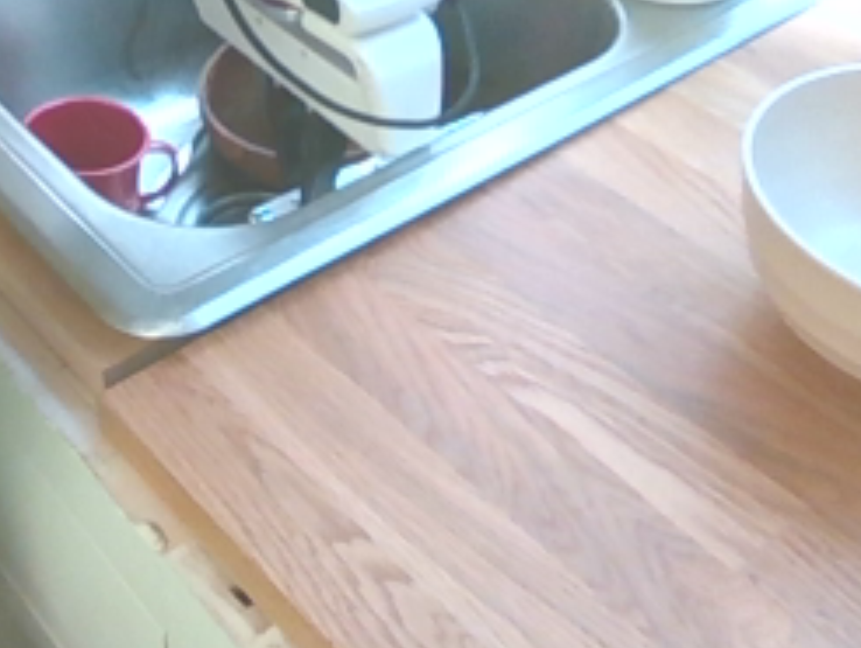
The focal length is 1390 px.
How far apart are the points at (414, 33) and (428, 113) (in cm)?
4.7
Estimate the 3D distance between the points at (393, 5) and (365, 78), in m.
0.042
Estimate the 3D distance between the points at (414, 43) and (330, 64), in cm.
5.6
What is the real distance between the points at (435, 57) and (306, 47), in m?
0.080
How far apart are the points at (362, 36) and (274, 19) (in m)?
0.094
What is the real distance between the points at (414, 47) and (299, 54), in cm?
8.4
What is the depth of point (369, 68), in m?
0.712
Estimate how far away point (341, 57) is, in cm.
74.9
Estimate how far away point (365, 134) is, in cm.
75.1
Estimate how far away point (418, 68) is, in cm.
72.4
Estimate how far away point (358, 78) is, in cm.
73.7
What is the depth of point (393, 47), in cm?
71.6
